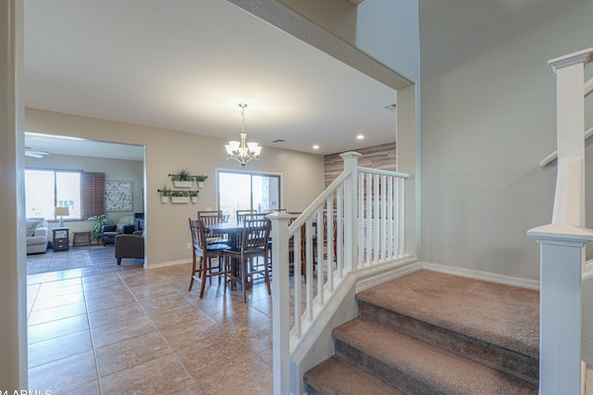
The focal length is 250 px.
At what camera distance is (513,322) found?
1439 mm

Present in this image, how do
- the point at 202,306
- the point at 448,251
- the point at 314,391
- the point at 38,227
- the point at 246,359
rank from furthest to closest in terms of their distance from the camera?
the point at 38,227 > the point at 202,306 > the point at 448,251 > the point at 246,359 > the point at 314,391

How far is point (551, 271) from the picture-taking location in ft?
2.51

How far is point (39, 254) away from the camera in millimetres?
6200

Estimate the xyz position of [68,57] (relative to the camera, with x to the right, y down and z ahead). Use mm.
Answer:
(-2268, -1389, 2556)

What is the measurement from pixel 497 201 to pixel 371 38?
1.75 m

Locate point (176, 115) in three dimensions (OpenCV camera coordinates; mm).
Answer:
(-1998, -1368, 4244)

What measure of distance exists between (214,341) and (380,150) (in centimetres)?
590

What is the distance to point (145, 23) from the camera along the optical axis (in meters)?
2.10

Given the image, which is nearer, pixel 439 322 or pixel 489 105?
pixel 439 322

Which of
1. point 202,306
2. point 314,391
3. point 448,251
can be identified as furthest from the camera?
point 202,306

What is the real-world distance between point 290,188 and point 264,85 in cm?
420

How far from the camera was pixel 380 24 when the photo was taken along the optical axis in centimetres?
215

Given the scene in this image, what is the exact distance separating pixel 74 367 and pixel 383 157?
6.56 metres

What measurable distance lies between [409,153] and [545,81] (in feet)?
3.59

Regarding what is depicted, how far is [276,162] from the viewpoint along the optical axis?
6960 millimetres

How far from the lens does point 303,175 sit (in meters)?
7.59

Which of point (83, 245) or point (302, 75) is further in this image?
point (83, 245)

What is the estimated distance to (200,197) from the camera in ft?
18.1

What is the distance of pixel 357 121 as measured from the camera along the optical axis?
479 centimetres

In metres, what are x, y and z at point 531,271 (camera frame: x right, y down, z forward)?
(1.88, 0.59, 2.00)

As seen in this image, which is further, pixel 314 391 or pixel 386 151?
pixel 386 151

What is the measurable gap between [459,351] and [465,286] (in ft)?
2.51
